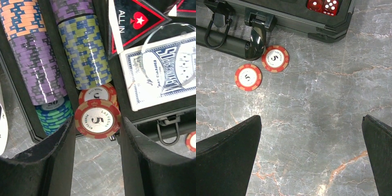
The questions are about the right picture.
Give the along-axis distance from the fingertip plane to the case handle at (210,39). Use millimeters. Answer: 133
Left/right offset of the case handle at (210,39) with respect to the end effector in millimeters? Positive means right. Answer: -139
